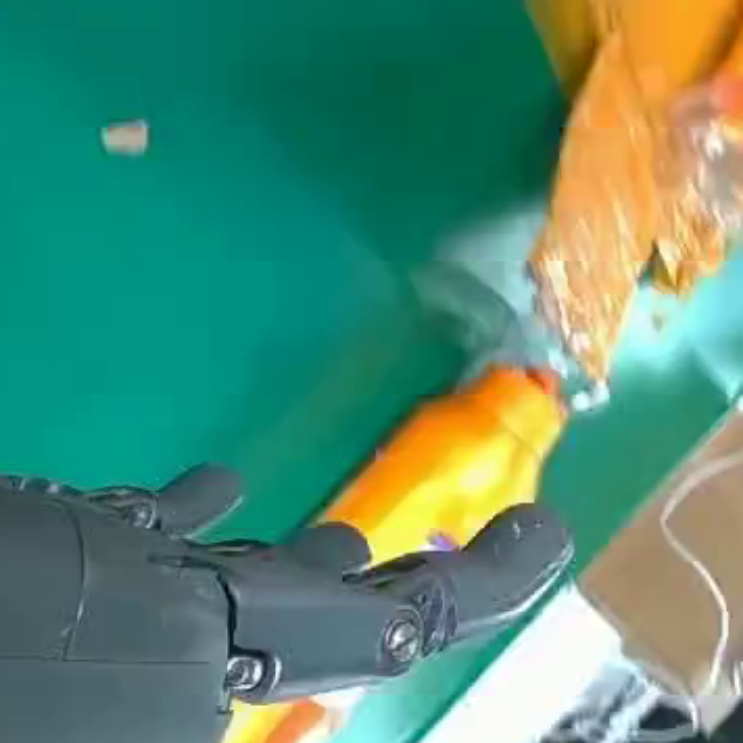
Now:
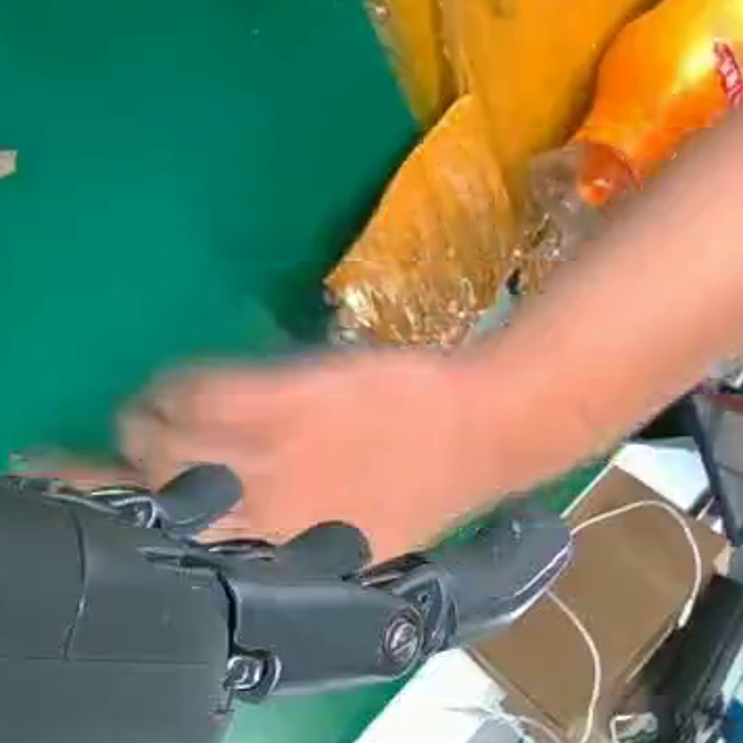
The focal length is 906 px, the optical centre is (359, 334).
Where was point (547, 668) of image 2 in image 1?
[669, 614]
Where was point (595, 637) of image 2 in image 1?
[721, 584]
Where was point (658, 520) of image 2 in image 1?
out of view
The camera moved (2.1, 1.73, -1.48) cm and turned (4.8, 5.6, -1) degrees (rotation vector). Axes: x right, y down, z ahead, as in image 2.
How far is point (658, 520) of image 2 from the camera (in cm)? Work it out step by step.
Match in image 1: out of view, so can't triangulate
Estimated depth ≈ 78.0 cm
